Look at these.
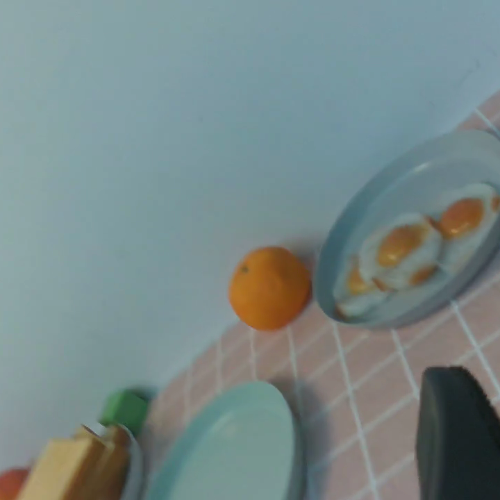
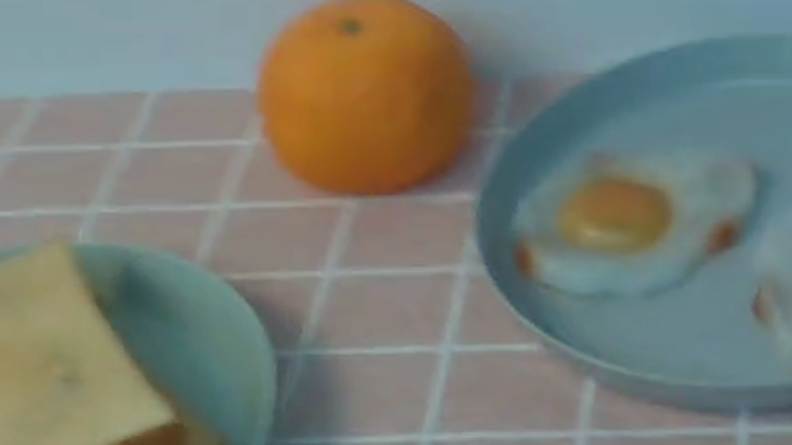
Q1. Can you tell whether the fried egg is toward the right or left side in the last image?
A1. right

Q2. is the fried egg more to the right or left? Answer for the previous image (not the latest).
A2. right

